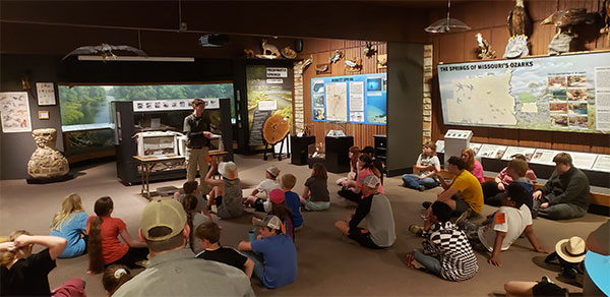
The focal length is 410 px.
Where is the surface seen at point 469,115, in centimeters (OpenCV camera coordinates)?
(324, -65, 805)

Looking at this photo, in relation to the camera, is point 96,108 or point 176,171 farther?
point 96,108

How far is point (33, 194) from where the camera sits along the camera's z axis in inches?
314

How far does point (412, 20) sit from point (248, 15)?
12.8 ft

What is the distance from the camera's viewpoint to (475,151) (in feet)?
26.2

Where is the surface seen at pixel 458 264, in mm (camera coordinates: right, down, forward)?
(1437, 1093, 3830)

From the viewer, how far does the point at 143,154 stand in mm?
7777

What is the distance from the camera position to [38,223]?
20.1 ft

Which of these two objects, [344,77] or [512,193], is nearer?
[512,193]

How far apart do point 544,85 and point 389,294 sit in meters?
5.08

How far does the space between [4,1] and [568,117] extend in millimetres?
8086

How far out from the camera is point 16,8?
4.83 metres

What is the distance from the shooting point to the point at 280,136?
1140cm

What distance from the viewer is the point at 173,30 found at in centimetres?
591

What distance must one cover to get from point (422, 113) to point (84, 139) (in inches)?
367

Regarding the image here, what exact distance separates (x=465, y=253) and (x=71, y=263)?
4173mm

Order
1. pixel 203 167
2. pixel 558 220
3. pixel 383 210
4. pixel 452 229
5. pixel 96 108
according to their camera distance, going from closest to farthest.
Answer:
pixel 452 229, pixel 383 210, pixel 558 220, pixel 203 167, pixel 96 108

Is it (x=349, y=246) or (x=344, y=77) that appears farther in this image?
(x=344, y=77)

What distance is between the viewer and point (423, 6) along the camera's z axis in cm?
848

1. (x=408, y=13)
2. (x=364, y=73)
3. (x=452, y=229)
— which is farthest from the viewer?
(x=364, y=73)

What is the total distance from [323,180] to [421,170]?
107 inches

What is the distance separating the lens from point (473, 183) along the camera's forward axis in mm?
5098

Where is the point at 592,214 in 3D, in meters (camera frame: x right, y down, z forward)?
(4.22, 0.96, 6.00)
